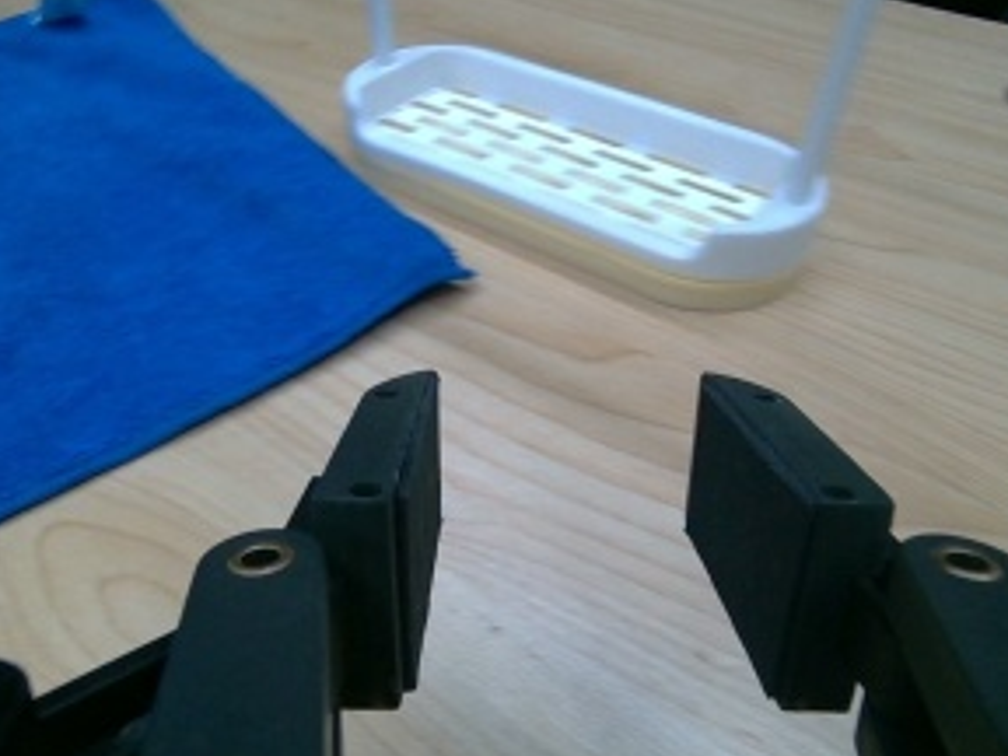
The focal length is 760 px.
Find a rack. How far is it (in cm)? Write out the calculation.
Pixel: (589, 155)
Edge pixels: (355, 148), (831, 148)
Span in the image = 831 − 355 = 476 px
Real span ≈ 15.0 cm
Depth = focal length × real span / span in the image = 760 × 15.0 / 476 = 23.9 cm
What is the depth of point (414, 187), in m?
0.253
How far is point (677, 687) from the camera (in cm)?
14.4
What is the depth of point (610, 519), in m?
0.170
